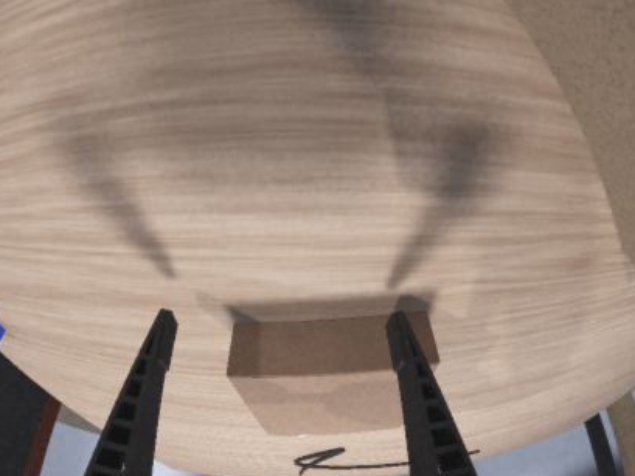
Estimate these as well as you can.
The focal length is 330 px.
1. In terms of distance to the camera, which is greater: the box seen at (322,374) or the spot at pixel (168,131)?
The box seen at (322,374)
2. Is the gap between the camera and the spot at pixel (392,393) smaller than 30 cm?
Yes
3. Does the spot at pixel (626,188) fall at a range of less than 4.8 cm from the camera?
No
